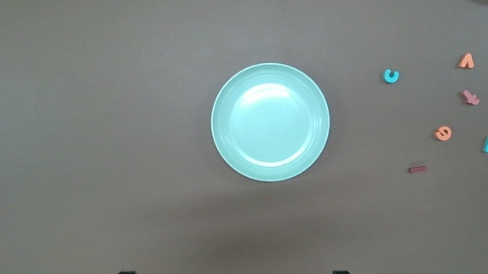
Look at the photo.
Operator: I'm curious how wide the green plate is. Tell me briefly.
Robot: Approximately 197mm.
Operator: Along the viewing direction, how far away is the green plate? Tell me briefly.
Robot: Looks like 567mm.
